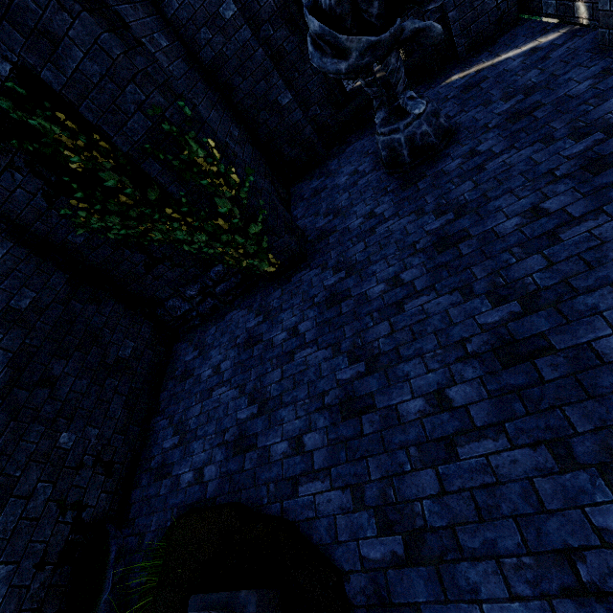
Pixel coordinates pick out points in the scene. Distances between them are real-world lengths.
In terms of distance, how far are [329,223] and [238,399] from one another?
3162 millimetres

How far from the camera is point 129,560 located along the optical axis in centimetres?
367

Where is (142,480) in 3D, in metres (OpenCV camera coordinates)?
(-2.34, 2.48, 4.38)

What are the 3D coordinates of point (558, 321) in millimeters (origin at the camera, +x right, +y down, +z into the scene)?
(1986, 117, 2412)

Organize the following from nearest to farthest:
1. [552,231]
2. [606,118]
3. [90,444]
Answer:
[552,231] < [606,118] < [90,444]

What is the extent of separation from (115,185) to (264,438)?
12.3 ft

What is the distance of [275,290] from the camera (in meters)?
5.05

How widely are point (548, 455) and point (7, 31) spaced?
18.6ft

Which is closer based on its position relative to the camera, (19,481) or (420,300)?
(420,300)

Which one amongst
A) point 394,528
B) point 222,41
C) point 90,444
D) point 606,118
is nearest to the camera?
point 394,528

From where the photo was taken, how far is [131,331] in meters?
5.50

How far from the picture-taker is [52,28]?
9.30ft

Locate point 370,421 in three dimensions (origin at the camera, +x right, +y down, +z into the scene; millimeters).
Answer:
(595, 1079, 2865)

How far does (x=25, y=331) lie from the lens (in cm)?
417

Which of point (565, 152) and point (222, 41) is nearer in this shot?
point (565, 152)

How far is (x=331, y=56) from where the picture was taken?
3812 mm

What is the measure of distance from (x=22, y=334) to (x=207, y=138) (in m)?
3.60

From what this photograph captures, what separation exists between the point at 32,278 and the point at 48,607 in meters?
4.05

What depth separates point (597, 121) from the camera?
321cm

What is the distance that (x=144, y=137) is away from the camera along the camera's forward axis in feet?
11.6

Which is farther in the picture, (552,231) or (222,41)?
(222,41)

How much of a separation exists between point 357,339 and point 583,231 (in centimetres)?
226

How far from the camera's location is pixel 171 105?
3.41m
